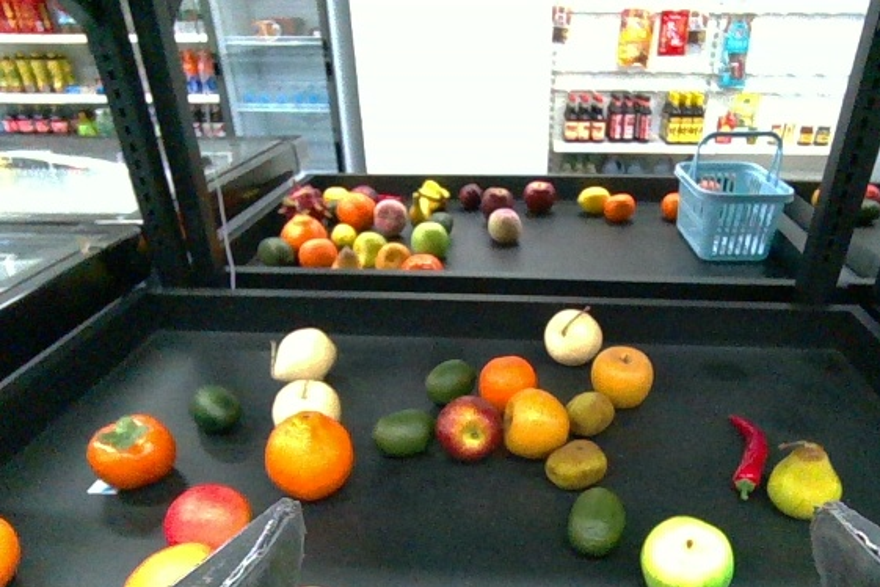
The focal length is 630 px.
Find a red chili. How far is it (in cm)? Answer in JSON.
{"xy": [747, 474], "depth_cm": 72.6}
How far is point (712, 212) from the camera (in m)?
1.39
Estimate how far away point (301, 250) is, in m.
1.45
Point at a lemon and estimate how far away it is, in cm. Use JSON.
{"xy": [593, 196], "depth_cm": 175.0}
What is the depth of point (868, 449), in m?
0.80
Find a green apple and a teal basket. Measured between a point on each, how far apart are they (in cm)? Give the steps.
Green apple: at (687, 565), depth ≈ 57.0 cm
Teal basket: at (730, 215), depth ≈ 139.4 cm
Offset in the image plane ≈ 64.2 cm
Depth offset = 139.4 − 57.0 = 82.4 cm
Total distance = √(offset in the image plane² + depth offset²) = √(64.2² + 82.4²) = 104.5 cm
